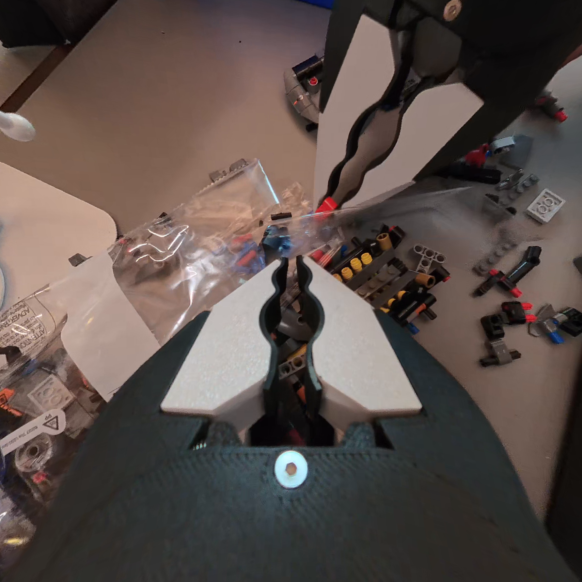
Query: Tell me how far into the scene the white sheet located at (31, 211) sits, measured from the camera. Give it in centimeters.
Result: About 21.8 cm from the camera.
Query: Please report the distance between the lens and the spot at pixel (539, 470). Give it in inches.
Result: 6.0 in, roughly.
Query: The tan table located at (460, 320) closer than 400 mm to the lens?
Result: yes
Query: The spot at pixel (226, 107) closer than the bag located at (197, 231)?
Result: no
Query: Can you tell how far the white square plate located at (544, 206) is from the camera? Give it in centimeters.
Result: 18.9 cm from the camera.
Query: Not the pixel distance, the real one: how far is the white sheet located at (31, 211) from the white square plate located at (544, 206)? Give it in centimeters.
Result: I get 40.0 cm.
